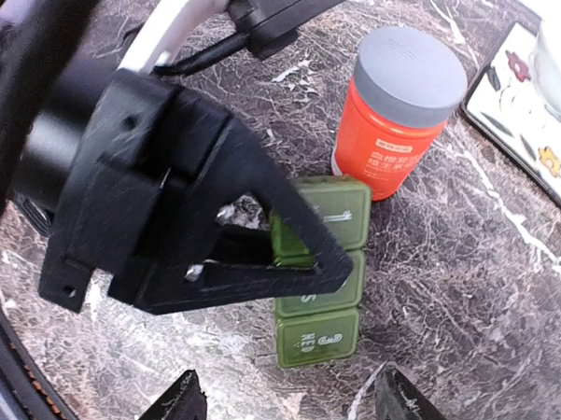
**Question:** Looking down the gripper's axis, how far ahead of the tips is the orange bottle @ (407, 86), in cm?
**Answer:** approx. 6.7 cm

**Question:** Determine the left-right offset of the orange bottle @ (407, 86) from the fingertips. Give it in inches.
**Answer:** 1.9 in to the right

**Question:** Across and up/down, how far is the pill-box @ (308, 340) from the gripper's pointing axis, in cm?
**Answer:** 0.8 cm to the right, 2.2 cm down

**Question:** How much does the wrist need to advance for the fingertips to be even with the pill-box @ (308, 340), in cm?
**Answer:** approx. 4.2 cm

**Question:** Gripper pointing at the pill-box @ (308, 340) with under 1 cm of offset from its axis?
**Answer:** no

